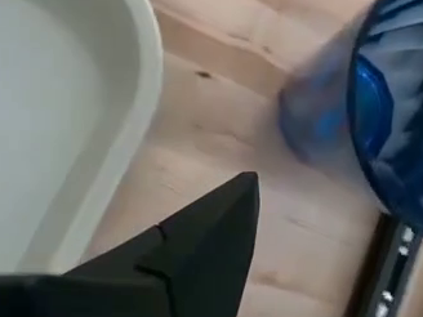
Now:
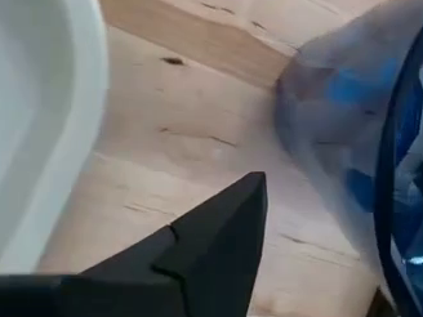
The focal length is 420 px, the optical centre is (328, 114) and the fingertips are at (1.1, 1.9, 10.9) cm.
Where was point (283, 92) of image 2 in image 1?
[285, 97]
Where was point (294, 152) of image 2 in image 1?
[295, 147]
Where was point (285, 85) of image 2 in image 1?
[288, 92]
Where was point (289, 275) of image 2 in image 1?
[290, 253]
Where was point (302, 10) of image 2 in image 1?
[299, 40]
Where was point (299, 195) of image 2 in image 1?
[301, 184]
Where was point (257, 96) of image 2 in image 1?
[265, 103]
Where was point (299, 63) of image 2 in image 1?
[298, 75]
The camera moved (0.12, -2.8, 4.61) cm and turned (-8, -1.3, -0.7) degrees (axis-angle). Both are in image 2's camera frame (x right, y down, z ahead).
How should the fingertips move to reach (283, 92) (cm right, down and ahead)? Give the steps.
Same point in image 1: (285, 97)
Lens distortion: small
With the camera's turn undone = (285, 97) rotated by (8, 1.3, 0.7) degrees = (295, 37)
Parallax in y = 37 - 92 = -55 px
Pixels from centre = 37 - 114 = -77 px
Depth = (focal length * move down - pixels from centre * move ahead) / parallax = (420 * (-2.8) - (-77) * 4.61) / (-55) = (-1176 - (-354.97)) / (-55) = -821.03 / (-55) = 14.9 cm
Right of the camera = (x - centre x) * depth / focal length = (283 - 328) * 14.9 / 420 = -1.6 cm
Down from the camera = (y - centre y) * depth / focal length = (92 - 114) * 14.9 / 420 = -0.8 cm
From the fingertips = (right, down, depth) - fingertips = (-1.6, -0.8, 14.9) - (1.1, 1.9, 10.9) = (-2.7, -2.7, 4.0) cm
Between the fingers? no
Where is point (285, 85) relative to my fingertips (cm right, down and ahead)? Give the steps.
Same point in image 1: (288, 92)
Lens distortion: small
With the camera's turn undone = (288, 92) rotated by (8, 1.3, 0.7) degrees = (298, 32)
Parallax in y = 32 - 85 = -53 px
Pixels from centre = 32 - 114 = -82 px
Depth = (focal length * move down - pixels from centre * move ahead) / parallax = (420 * (-2.8) - (-82) * 4.61) / (-53) = (-1176 - (-378.02)) / (-53) = -797.98 / (-53) = 15.1 cm
Right of the camera = (x - centre x) * depth / focal length = (285 - 328) * 15.1 / 420 = -1.5 cm
Down from the camera = (y - centre y) * depth / focal length = (85 - 114) * 15.1 / 420 = -1.0 cm
From the fingertips = (right, down, depth) - fingertips = (-1.5, -1.0, 15.1) - (1.1, 1.9, 10.9) = (-2.6, -2.9, 4.2) cm
Between the fingers? no
